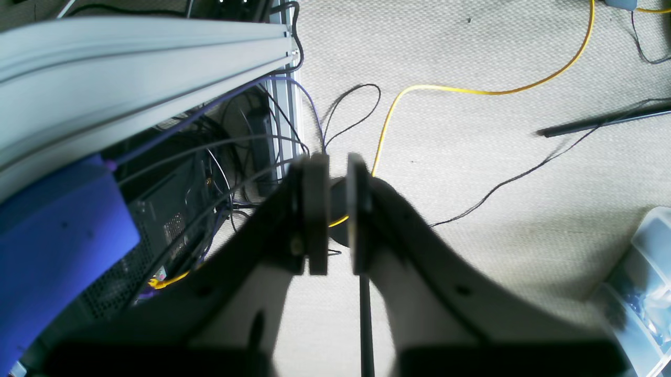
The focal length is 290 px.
Query: 89 centimetres: is the spot at pixel (227, 119) farther than that from the camera? (Y/N)
Result: N.
Query: Along the viewing direction, how far away is the aluminium frame rail at (131, 47), in centimeters? Round it.
Result: 15 centimetres.
Query: Tell me the distance between the camera and the blue block at (53, 231). Report lengths in centimeters. Round it.
Result: 10 centimetres.
Query: Can you tell if the spot at pixel (31, 260) is more than 8 centimetres away from the camera? (Y/N)
Result: Y.
Query: Determine the distance from the aluminium frame rail at (131, 47) to the blue block at (53, 231). Report lengths in centimeters. Round it.
Result: 10 centimetres.
Query: depth of the spot at pixel (169, 258)
Report lengths in centimeters. Round it.
Result: 52 centimetres.
